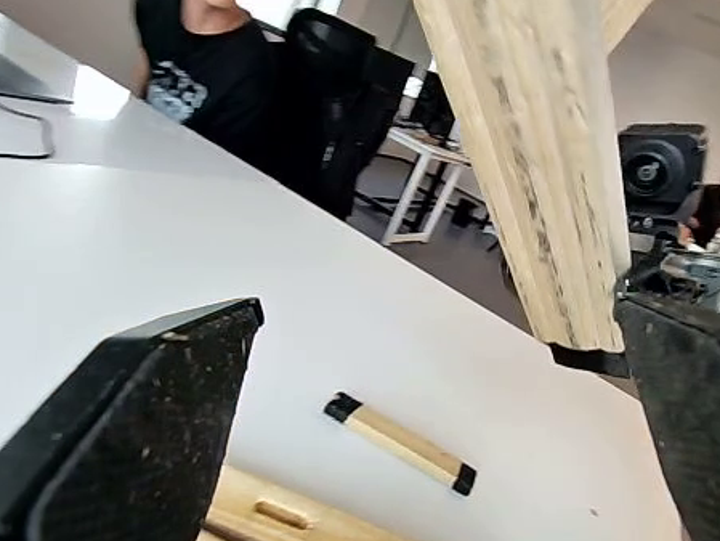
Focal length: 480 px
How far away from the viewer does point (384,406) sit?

40.7 cm

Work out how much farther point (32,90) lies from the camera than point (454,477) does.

44.6 cm

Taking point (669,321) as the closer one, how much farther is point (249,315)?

2.6 cm

